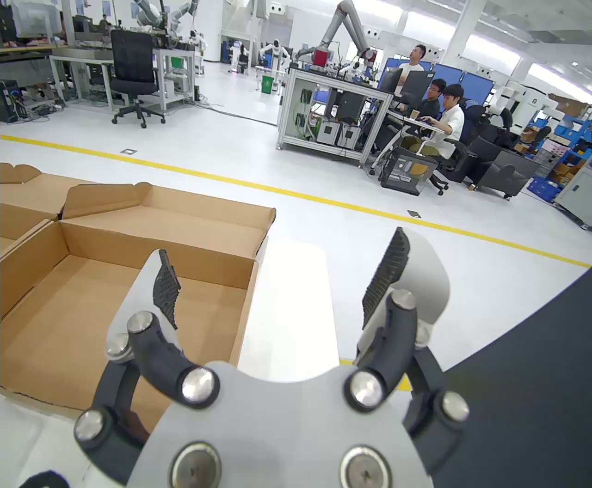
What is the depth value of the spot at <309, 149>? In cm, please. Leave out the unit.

308

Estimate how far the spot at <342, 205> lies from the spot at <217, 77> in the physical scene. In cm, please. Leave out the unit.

528

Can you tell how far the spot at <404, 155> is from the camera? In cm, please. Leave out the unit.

249

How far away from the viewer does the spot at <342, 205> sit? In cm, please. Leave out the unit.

207

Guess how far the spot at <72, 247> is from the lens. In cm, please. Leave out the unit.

35

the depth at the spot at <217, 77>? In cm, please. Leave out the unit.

527

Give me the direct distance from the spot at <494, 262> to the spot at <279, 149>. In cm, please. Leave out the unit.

257

